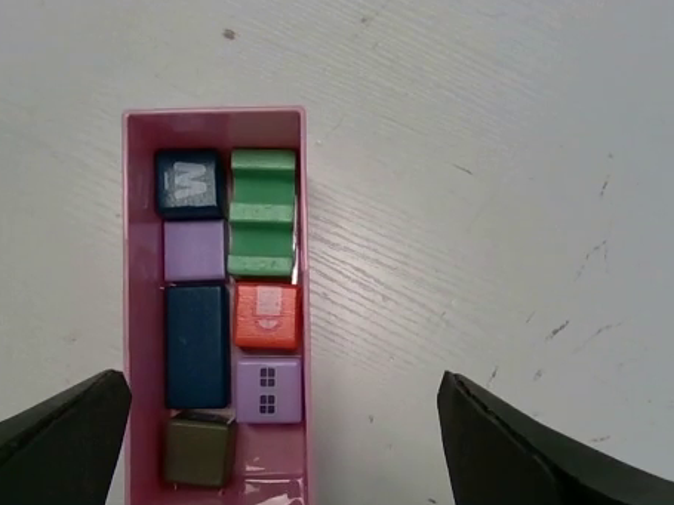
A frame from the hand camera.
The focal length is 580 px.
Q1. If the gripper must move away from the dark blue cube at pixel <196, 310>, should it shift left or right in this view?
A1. Right.

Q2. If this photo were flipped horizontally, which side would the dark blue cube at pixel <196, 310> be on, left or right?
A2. Right.

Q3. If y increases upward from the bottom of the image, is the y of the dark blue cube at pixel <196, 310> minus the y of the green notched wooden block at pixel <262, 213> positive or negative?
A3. Negative.

